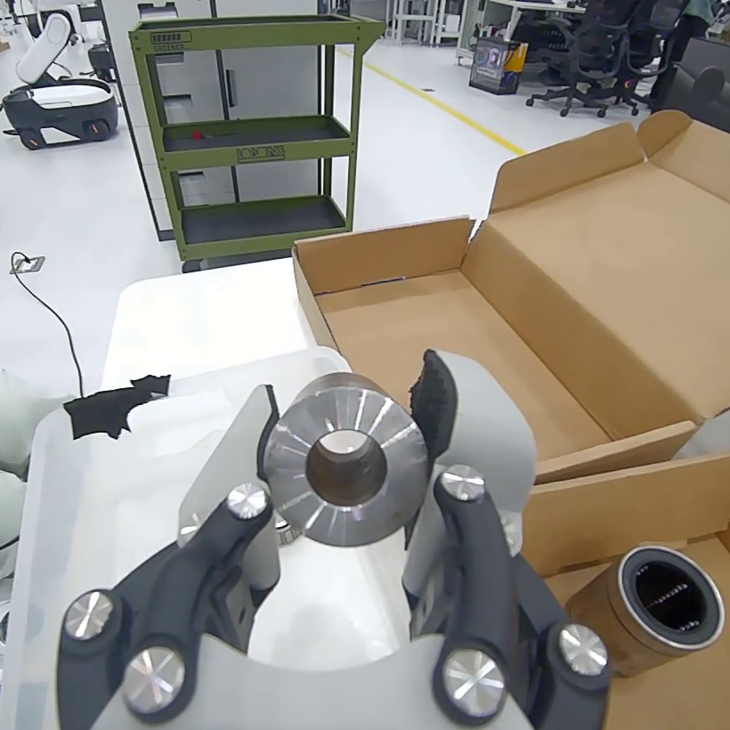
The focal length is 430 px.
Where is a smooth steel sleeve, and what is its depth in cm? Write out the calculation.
Position in the image: (336, 502)
Edge pixels: (299, 530), (396, 403)
Apparent size = sqrt((396 - 299)^2 + (530 - 403)^2) = 160 px
Real size ≈ 4.0 cm
Depth = focal length * real size / apparent size = 430 * 4.0 / 160 = 10.8 cm
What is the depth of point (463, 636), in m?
0.062
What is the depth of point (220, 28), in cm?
108.2
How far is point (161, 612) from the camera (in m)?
0.067
